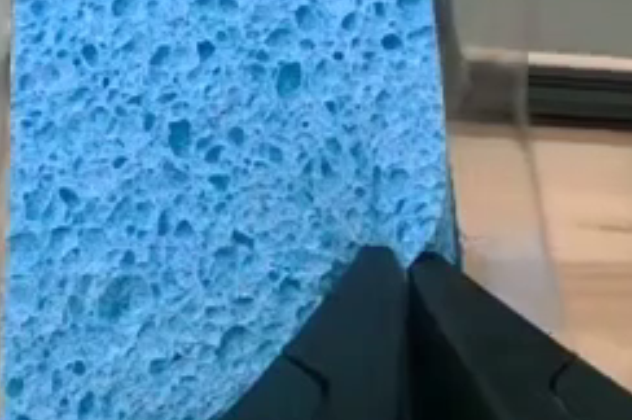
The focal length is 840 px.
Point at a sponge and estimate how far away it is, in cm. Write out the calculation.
Pixel: (231, 141)
Edge pixels: (8, 194), (444, 154)
Apparent size = √((444 − 8)² + (194 − 154)²) = 438 px
Actual size ≈ 6.1 cm
Depth = focal length × actual size ÷ apparent size = 840 × 6.1 ÷ 438 = 11.7 cm
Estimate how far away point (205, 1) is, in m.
0.124
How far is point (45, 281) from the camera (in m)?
0.114
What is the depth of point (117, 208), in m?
0.115
